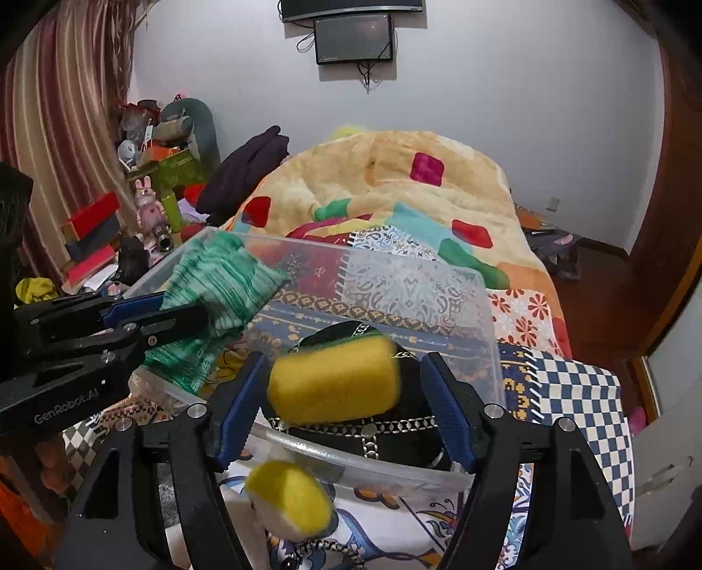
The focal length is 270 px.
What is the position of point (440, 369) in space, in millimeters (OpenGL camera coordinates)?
(37, -30, -97)

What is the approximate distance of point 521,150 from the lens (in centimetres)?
113.4

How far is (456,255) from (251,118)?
5.218 feet

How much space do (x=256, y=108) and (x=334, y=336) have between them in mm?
1688

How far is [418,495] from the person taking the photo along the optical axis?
12.8 centimetres

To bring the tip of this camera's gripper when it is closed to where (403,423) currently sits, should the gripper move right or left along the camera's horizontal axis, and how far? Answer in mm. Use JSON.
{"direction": "right", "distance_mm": 33}

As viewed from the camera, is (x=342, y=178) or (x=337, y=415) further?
(x=342, y=178)

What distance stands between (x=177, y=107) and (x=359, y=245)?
6.059 ft

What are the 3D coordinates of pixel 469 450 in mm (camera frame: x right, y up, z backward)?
(36, -46, -62)

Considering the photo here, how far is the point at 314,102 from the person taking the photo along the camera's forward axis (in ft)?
4.115

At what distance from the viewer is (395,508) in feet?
0.406

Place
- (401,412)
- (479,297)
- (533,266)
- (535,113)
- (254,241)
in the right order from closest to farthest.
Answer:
1. (401,412)
2. (479,297)
3. (254,241)
4. (533,266)
5. (535,113)

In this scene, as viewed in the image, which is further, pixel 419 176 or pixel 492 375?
pixel 419 176

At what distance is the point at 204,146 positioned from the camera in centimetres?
137.0

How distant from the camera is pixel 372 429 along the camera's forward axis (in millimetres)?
136

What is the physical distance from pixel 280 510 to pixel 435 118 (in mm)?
1583

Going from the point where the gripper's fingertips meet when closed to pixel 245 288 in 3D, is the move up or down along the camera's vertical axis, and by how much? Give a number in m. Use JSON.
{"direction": "up", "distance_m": 0.038}

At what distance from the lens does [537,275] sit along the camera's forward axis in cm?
37.6

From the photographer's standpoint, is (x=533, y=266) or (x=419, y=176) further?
(x=419, y=176)

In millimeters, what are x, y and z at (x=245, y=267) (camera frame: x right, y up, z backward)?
(-62, 15, -163)

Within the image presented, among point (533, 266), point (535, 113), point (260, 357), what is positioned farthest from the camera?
point (535, 113)

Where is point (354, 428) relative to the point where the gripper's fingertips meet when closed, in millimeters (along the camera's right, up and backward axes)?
(5, -39, -8)

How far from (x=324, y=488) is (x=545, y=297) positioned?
1.319ft

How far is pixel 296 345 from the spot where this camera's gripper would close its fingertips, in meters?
0.103

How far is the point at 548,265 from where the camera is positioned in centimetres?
112.7

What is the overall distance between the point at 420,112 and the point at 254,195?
1.067 m

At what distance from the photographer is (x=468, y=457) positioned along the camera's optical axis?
6.1 centimetres
